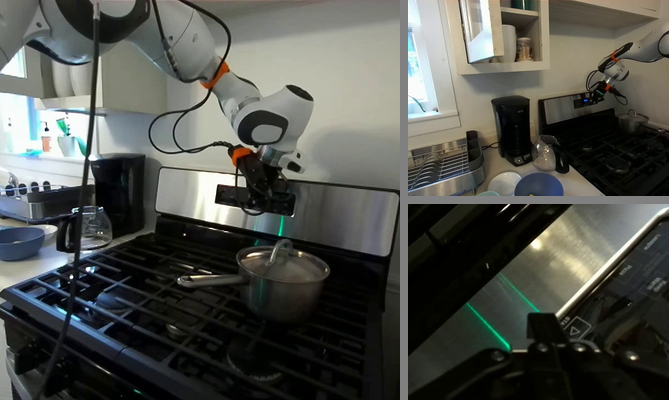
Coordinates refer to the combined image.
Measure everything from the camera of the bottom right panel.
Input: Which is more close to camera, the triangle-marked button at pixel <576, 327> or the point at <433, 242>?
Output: triangle-marked button at pixel <576, 327>
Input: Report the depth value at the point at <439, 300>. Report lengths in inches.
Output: 12.0
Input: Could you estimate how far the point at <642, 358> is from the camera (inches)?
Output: 4.9
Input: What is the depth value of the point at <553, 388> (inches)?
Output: 3.8
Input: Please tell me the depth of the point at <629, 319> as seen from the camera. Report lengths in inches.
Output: 7.9
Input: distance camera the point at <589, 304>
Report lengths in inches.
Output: 8.3
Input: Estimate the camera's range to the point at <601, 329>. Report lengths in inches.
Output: 7.9
